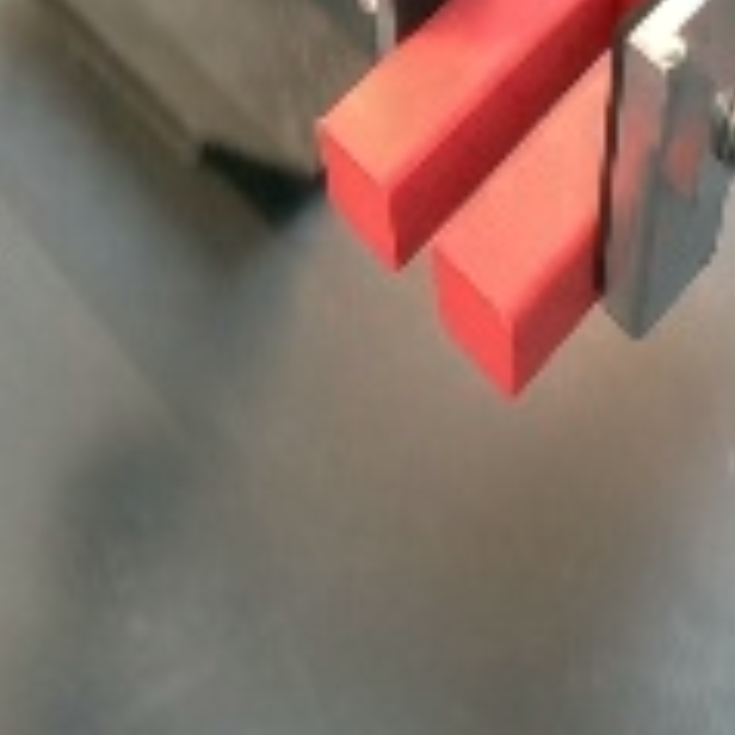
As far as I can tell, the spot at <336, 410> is 23 centimetres from the camera.
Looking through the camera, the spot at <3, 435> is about 24 centimetres away.
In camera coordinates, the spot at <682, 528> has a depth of 21 centimetres.
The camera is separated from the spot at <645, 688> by 19 centimetres.
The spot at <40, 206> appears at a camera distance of 27 centimetres.
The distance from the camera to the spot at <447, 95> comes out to 14 centimetres.
